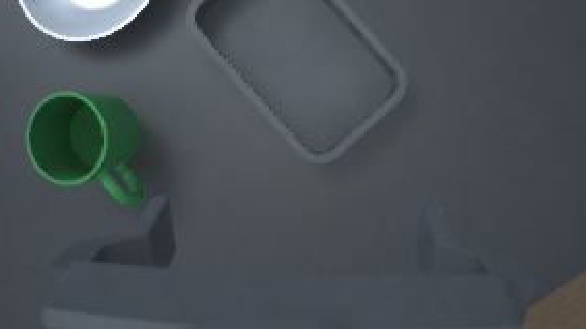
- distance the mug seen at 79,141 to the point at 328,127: 22.8 centimetres
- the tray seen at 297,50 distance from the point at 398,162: 13.4 centimetres
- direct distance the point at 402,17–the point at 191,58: 19.1 centimetres
